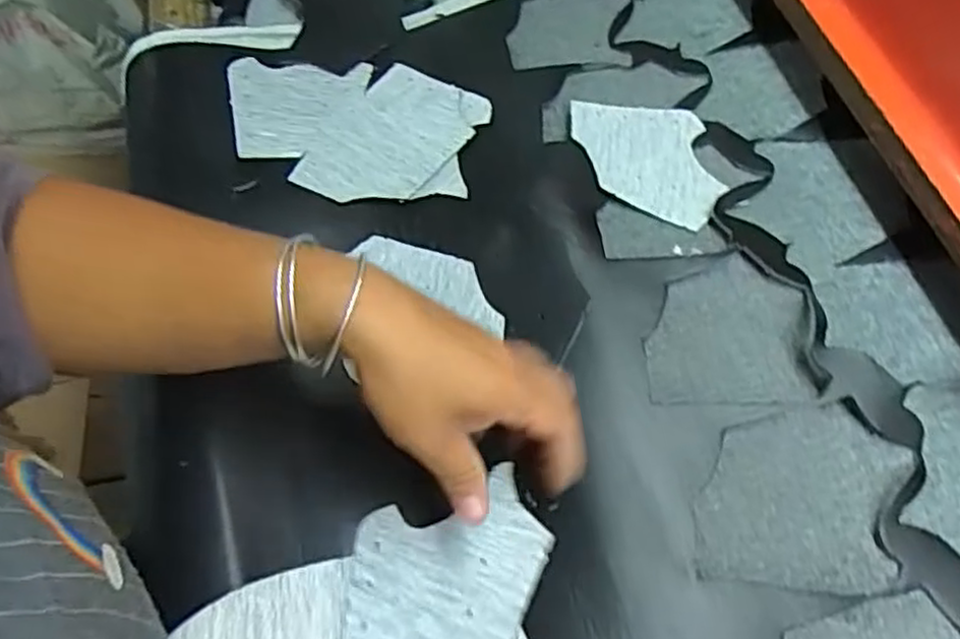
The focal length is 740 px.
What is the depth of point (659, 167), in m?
0.549
